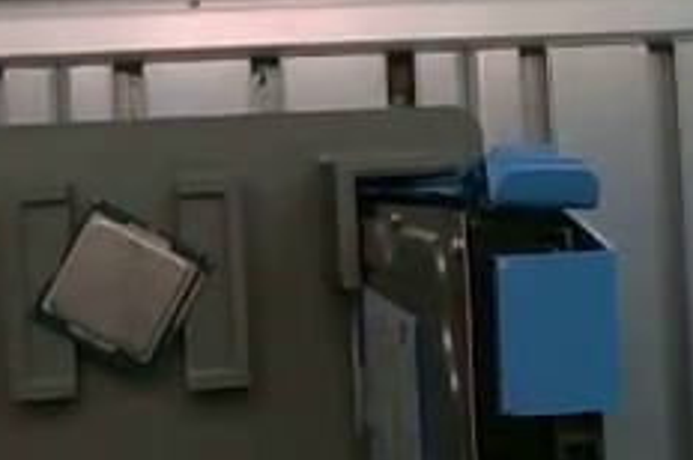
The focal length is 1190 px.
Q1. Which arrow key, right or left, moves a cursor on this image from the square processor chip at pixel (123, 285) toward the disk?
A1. right

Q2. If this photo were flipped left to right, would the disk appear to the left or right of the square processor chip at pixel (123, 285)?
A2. left

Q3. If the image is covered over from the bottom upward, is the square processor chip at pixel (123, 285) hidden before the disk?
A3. no

